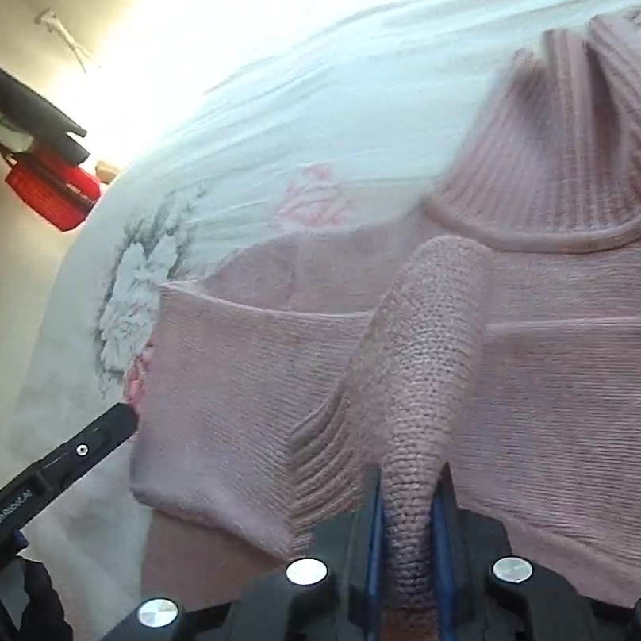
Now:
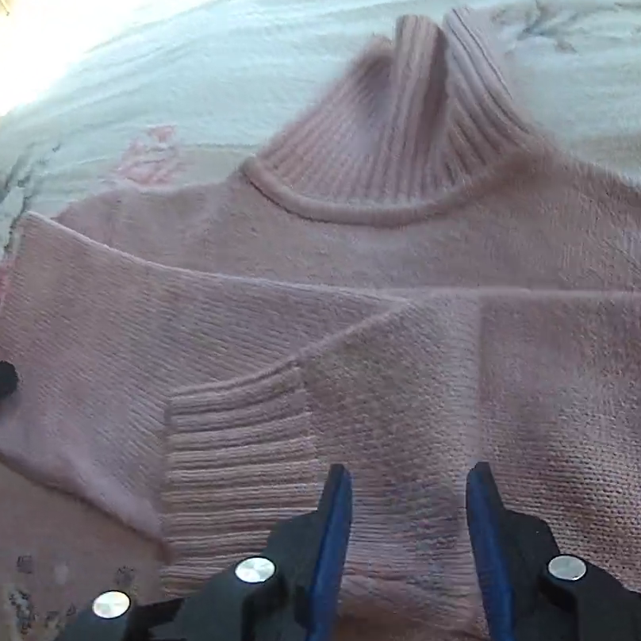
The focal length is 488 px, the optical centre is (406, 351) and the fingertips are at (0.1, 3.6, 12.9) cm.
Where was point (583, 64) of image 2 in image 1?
out of view
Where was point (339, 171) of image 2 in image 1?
[523, 200]
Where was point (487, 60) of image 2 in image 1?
out of view
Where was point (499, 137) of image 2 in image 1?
out of view
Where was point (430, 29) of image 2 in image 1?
[577, 43]
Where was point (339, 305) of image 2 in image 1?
[552, 337]
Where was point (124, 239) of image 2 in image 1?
[306, 283]
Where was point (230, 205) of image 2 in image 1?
[415, 242]
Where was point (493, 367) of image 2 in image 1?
out of view
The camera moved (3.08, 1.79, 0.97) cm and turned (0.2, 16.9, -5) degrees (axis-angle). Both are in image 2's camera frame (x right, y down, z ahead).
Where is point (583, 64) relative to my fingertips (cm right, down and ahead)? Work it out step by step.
Same point in image 1: out of view, so can't triangulate
Depth ≈ 22.6 cm
Right of the camera ≈ 9.9 cm
Down from the camera ≈ -16.1 cm
Offset = (right, down, depth) - fingertips = (9.9, -16.1, 22.6) - (0.1, 3.6, 12.9) = (9.8, -19.7, 9.7) cm
Between the fingers? no
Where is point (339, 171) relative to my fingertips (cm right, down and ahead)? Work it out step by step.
Same point in image 1: (523, 200)
Lens distortion: too large to triangulate
Depth ≈ 24.4 cm
Right of the camera ≈ -3.6 cm
Down from the camera ≈ -9.5 cm
Offset = (right, down, depth) - fingertips = (-3.6, -9.5, 24.4) - (0.1, 3.6, 12.9) = (-3.7, -13.1, 11.5) cm
Between the fingers? no
